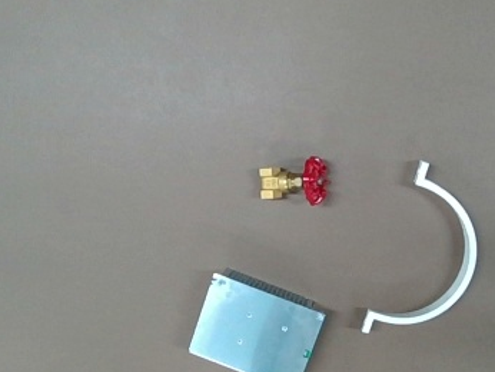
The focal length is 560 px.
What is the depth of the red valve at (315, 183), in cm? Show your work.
Real size ≈ 5.1 cm
Endpoints: (315, 156), (315, 205)
Apparent size = 205 - 156 = 49 px
Depth = focal length × real size / apparent size = 560 × 5.1 / 49 = 58.3 cm
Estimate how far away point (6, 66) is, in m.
0.64
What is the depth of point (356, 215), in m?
0.62
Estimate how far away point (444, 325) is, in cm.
62.7
